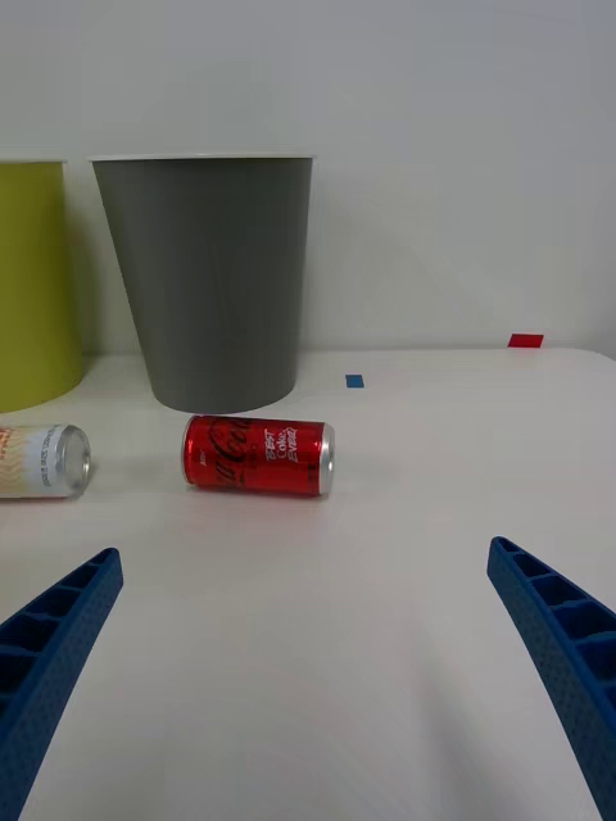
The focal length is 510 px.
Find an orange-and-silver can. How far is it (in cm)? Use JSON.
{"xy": [44, 461], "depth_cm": 34.0}
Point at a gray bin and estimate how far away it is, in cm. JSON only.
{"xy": [216, 276], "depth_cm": 42.7}
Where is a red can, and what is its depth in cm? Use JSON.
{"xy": [257, 456], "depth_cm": 34.9}
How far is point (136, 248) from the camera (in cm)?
42.5
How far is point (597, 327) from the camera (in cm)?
66.2
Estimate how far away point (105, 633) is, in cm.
26.4
